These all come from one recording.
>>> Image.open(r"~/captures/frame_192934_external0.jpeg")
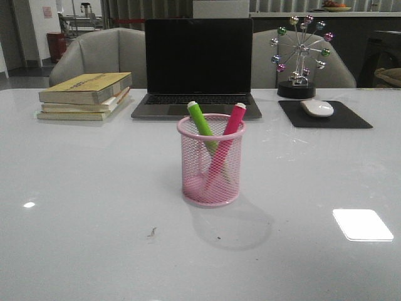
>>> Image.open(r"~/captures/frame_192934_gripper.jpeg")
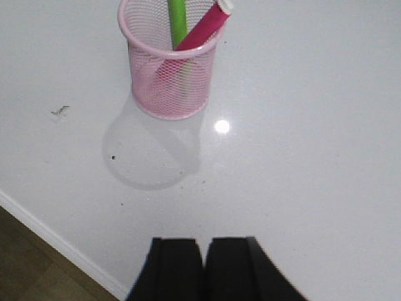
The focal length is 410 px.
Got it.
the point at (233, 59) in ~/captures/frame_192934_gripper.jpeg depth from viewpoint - 45.3cm.
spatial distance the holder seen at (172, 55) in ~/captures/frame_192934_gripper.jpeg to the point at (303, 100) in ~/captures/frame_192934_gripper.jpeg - 17.3cm.
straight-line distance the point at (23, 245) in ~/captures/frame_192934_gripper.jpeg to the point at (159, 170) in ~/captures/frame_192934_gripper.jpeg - 88.7cm.
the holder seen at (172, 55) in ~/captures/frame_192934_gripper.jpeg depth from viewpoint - 32.2cm.
